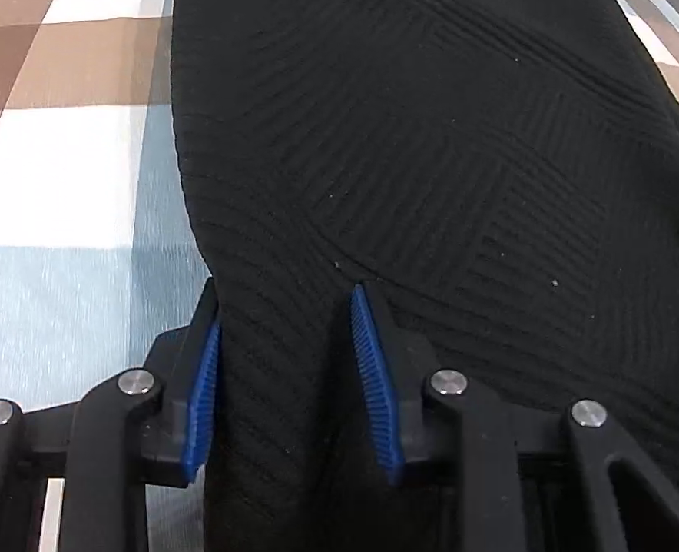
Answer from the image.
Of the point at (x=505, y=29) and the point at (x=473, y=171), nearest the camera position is the point at (x=473, y=171).
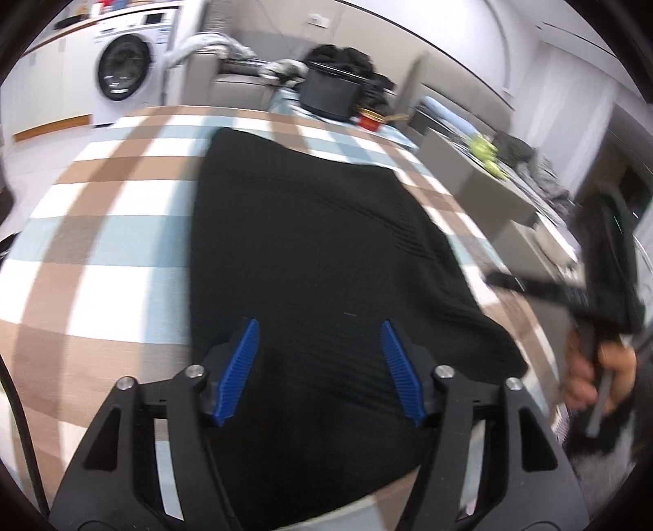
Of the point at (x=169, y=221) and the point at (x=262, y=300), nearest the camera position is the point at (x=262, y=300).
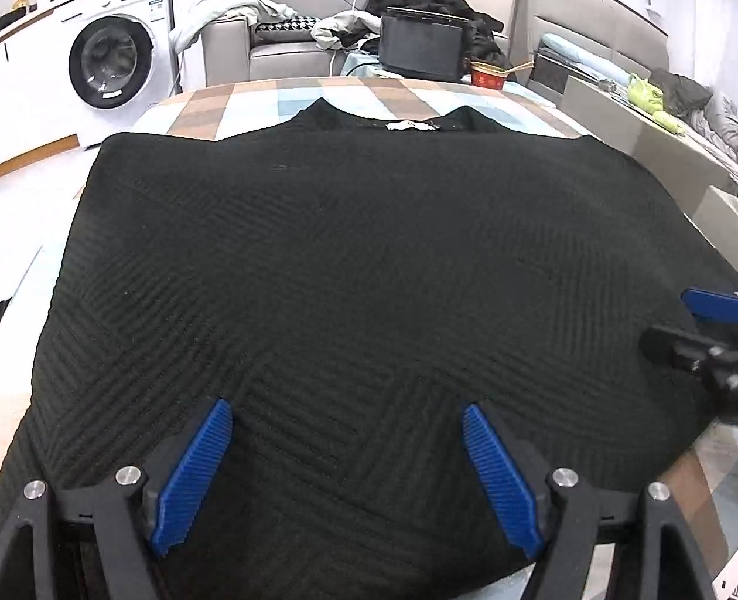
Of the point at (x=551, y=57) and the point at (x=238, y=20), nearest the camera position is the point at (x=238, y=20).
